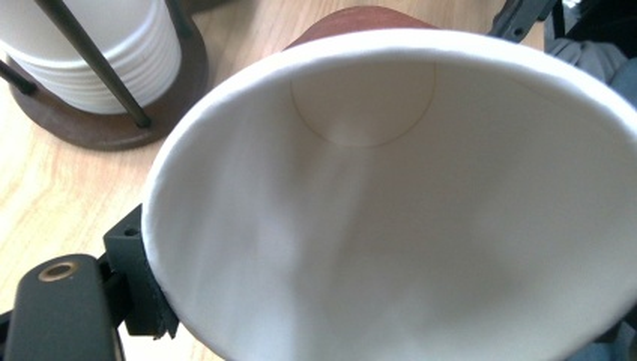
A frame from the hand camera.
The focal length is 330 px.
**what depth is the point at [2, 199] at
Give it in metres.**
0.174 m

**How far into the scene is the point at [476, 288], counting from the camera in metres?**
0.066 m

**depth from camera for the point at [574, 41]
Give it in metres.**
0.294 m

